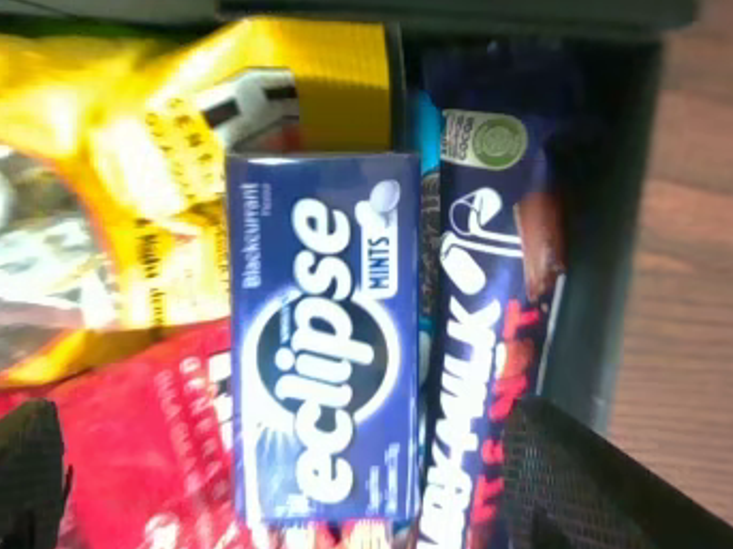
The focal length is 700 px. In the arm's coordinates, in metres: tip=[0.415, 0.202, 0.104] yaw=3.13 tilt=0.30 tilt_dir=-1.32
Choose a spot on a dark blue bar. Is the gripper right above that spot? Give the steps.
Dark blue bar: at (486, 308)
Where the gripper would land: (292, 350)
Offset right in the picture ≈ 0.036 m
Offset up in the picture ≈ 0.008 m
Picture right, in the arm's axes = (cos(yaw), sin(yaw)) = (cos(3.13), sin(3.13)) = (-1.000, 0.012)
Picture up, in the arm's axes = (-sin(yaw), cos(yaw)) = (-0.012, -1.000)
Move = offset right × picture right + offset up × picture up = 0.036 × (-1.000, 0.012) + 0.008 × (-0.012, -1.000) = (-0.036, -0.008) m
Goal = tip + move = (0.415, 0.202) + (-0.036, -0.008) = (0.379, 0.194) m
Length of the move = √((-0.036)² + (-0.008)²) = 0.037 m
Lined up (within 0.02 m)? 0.037 ≥ 0.02, so no
